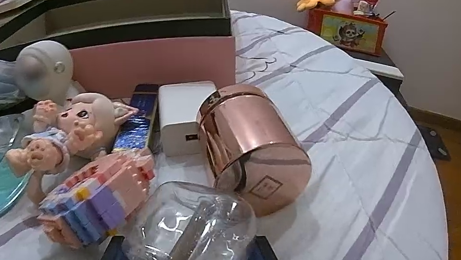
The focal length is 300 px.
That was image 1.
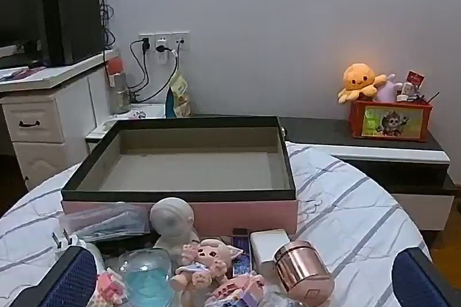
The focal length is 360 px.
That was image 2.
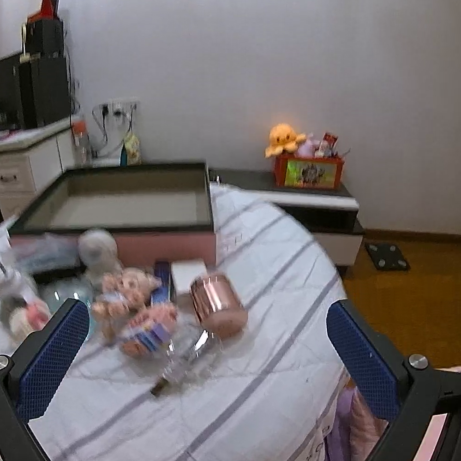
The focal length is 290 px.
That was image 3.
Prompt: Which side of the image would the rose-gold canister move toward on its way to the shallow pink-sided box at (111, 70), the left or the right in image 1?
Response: left

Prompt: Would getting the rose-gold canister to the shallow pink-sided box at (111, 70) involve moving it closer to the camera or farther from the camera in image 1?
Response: farther

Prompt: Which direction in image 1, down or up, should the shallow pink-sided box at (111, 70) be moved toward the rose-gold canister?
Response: down

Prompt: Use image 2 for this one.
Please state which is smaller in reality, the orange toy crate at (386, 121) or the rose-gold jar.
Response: the rose-gold jar

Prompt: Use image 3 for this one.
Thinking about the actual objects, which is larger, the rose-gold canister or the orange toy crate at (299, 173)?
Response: the orange toy crate

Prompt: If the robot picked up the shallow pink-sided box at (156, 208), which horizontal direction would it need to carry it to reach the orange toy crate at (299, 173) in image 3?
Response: right

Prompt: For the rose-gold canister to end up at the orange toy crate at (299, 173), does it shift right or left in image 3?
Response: right

